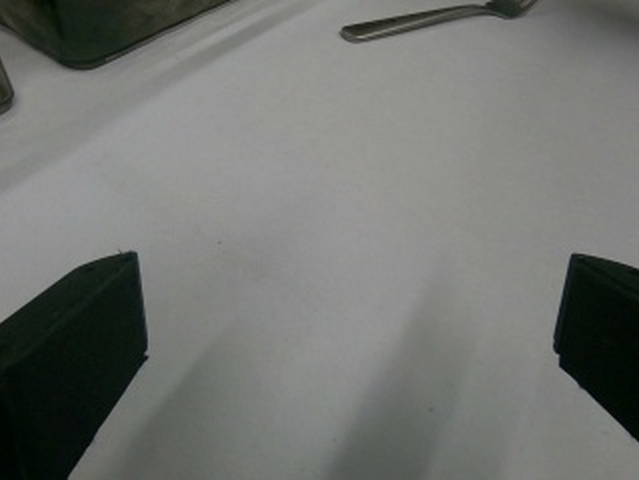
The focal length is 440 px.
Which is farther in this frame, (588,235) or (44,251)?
(588,235)

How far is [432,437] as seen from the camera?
0.391ft

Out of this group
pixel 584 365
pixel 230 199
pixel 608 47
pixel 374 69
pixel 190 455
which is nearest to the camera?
pixel 584 365

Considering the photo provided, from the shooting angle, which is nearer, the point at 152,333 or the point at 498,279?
the point at 152,333

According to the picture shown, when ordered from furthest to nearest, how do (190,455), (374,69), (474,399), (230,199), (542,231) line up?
(374,69) → (542,231) → (230,199) → (474,399) → (190,455)

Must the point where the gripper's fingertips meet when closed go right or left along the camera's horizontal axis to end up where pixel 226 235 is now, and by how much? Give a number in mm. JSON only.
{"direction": "left", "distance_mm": 39}

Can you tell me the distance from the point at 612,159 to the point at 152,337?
22.9 centimetres

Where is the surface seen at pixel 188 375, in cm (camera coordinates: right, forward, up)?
(-3.5, 11.6, -3.6)

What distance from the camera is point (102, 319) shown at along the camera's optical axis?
0.233ft

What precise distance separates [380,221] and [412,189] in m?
0.024

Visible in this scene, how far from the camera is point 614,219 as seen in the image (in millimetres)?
191

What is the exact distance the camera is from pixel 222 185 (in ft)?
0.517

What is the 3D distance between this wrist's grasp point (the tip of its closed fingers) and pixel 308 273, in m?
0.031

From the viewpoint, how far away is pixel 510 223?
17.6 cm

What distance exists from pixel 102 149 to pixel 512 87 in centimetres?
21.2

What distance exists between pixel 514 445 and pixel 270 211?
105 mm

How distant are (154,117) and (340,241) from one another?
0.296ft

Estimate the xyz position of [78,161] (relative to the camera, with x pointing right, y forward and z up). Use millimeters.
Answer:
(-85, 151, 28)

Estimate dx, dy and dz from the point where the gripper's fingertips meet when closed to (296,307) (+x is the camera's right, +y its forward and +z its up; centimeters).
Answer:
(-1.5, 2.1, -1.3)

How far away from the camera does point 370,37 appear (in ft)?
0.789

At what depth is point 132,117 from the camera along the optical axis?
0.169 metres

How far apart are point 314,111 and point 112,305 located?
14.3cm

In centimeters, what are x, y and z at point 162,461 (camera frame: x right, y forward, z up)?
(-3.8, 10.3, -5.3)

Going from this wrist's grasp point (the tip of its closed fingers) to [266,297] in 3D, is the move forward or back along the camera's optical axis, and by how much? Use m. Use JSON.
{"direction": "forward", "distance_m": 0.021}

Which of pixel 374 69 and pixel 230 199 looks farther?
pixel 374 69

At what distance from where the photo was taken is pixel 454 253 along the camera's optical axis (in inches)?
6.32

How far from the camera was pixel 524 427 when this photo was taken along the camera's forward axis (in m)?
0.126
